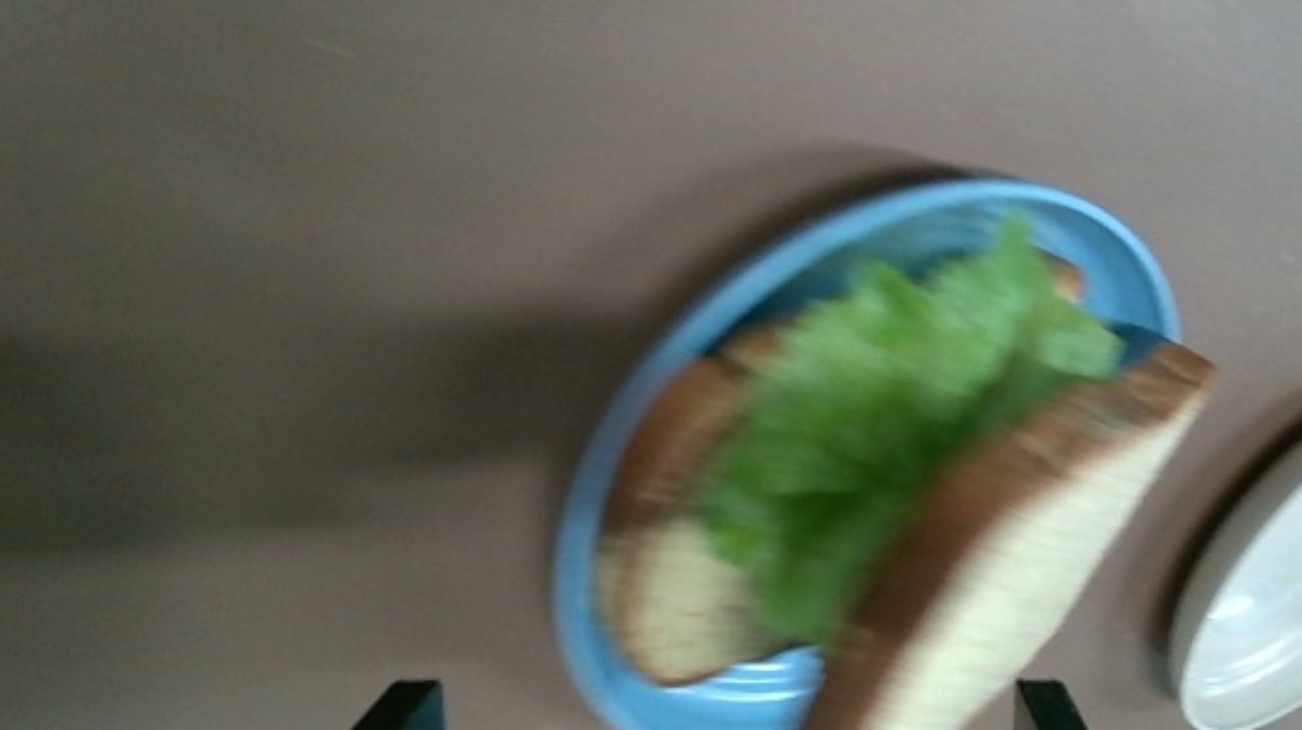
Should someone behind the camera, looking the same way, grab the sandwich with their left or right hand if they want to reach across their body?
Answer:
left
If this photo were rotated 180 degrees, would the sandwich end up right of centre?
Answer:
no
